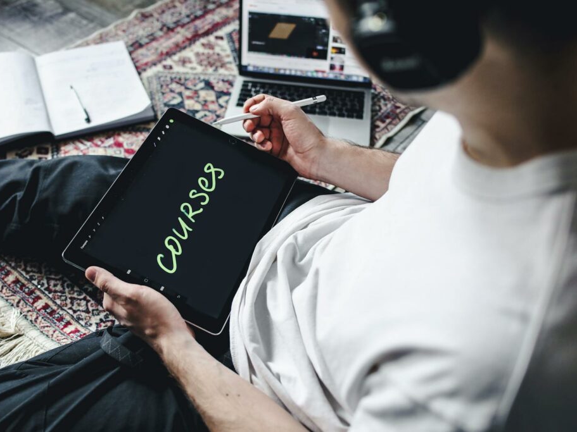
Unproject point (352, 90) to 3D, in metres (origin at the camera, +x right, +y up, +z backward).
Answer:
(0.19, 0.37, -1.42)

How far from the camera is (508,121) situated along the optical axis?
1.24 feet

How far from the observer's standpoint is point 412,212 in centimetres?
55

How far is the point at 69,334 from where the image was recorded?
1.01 metres

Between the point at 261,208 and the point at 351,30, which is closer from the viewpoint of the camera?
the point at 351,30

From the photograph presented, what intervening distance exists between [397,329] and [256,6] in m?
1.11

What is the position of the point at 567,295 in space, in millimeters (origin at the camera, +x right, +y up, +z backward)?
(232, -67, -402)

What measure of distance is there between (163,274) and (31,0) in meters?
1.44

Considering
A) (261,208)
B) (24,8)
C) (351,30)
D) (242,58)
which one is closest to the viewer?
(351,30)

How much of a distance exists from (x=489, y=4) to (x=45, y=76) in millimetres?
1405

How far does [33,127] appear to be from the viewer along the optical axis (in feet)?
4.07

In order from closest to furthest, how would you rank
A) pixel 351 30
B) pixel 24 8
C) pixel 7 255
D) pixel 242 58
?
1. pixel 351 30
2. pixel 7 255
3. pixel 242 58
4. pixel 24 8

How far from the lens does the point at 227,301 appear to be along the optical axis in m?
0.78

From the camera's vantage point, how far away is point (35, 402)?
2.36ft

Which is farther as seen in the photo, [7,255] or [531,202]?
[7,255]

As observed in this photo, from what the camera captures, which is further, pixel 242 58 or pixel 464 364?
pixel 242 58

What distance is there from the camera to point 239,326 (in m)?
0.74

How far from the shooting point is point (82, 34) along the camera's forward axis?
1.60 meters

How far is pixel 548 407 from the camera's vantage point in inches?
17.0

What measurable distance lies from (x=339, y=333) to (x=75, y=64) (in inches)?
50.7

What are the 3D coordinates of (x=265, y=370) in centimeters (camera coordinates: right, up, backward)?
(-3, -22, -69)

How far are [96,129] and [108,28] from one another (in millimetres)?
498

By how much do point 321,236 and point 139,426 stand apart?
40cm
